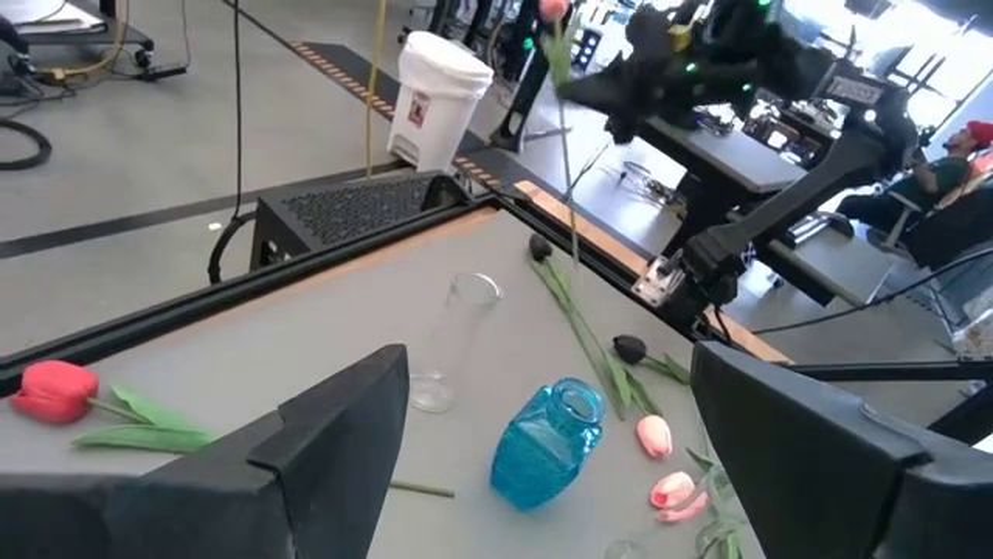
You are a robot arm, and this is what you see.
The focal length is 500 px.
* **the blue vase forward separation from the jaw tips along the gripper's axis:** 23.3 cm
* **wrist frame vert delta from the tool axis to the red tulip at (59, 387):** down: 13.2 cm
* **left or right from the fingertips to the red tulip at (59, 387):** left
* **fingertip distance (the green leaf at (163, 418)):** 38.8 cm
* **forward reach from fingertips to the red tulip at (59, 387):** 20.8 cm
